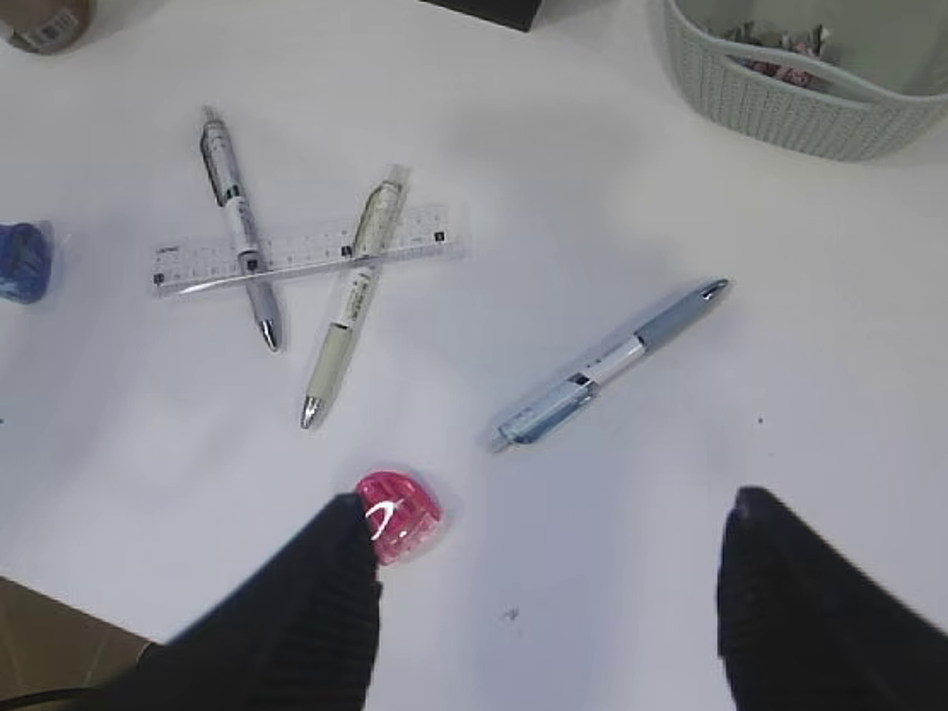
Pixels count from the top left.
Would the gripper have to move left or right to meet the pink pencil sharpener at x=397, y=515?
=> left
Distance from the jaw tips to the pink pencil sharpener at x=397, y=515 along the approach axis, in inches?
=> 9.1 in
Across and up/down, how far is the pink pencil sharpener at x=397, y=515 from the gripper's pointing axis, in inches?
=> left by 2.6 in, down by 6.6 in
